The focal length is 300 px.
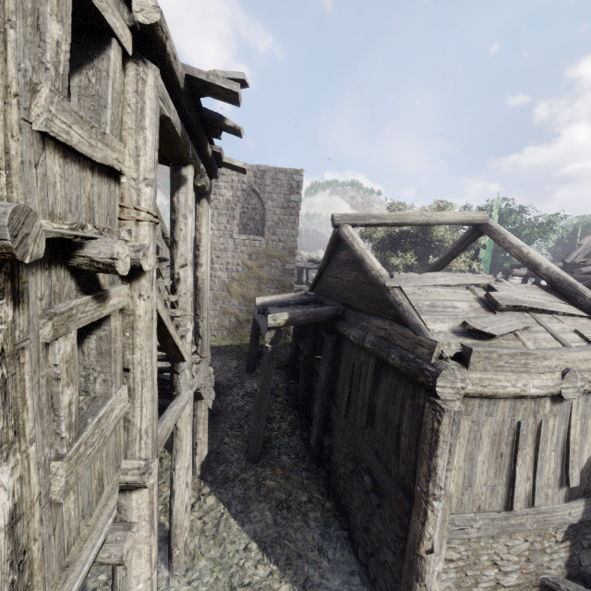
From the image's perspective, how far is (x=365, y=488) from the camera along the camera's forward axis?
6.76 meters

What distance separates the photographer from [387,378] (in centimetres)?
630

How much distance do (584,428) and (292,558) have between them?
6658 mm

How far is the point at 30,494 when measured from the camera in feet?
6.93

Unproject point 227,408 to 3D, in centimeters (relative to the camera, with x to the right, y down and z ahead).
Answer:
(-265, 442, 1155)

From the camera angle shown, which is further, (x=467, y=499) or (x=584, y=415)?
(x=584, y=415)

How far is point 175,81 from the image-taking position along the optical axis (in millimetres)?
4207

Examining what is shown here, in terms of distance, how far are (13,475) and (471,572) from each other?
277 inches

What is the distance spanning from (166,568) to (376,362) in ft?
21.1

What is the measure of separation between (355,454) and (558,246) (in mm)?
43892

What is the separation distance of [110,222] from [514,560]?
8579 mm

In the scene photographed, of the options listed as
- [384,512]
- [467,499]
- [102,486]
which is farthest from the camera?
[384,512]

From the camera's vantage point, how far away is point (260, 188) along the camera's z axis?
1809 cm

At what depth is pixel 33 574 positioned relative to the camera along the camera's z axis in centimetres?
213

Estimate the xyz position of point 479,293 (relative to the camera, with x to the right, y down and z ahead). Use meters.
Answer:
(4.13, -0.05, 6.62)

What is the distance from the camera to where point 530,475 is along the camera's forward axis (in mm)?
5352

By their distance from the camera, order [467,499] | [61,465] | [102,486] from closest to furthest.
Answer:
[61,465], [102,486], [467,499]

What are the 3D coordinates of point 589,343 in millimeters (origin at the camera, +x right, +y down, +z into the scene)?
(5777, 934, 5805)

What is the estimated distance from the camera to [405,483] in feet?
17.6

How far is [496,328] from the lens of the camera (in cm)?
544

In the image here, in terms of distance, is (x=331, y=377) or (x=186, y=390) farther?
(x=331, y=377)

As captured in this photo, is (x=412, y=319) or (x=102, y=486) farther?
(x=412, y=319)

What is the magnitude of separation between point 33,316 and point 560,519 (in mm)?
8587
